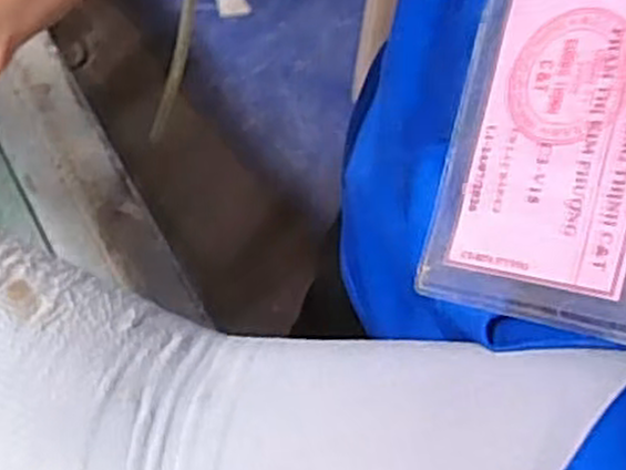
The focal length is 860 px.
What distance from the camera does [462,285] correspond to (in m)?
0.24

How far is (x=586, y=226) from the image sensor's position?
214 millimetres

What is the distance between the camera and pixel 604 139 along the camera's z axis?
215 mm

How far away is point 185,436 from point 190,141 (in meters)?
1.38

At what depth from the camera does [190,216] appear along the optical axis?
1.52 meters

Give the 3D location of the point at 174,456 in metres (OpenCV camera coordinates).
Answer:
(-0.037, 0.059, 0.226)

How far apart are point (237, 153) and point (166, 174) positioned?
140mm

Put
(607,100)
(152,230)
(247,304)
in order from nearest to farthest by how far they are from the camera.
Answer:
(607,100), (152,230), (247,304)

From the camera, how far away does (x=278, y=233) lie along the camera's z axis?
1545 mm

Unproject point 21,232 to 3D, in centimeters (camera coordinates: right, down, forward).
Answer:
(-22.6, -0.2, 64.7)

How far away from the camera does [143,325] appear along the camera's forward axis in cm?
25.1

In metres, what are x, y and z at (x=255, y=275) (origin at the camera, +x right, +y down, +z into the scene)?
(-0.104, 0.072, 1.514)

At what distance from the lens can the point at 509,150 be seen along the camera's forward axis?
0.23m

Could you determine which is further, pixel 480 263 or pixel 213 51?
pixel 213 51

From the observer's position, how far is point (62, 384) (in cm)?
22.5

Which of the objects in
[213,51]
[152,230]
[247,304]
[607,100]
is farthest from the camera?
[213,51]

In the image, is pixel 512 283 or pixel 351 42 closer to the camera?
pixel 512 283

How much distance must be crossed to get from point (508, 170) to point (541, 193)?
12 millimetres

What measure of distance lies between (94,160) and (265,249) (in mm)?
854

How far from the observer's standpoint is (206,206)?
1.54 meters

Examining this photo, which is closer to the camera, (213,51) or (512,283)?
(512,283)

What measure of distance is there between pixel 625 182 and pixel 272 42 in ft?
5.16

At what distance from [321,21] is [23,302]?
62.91 inches
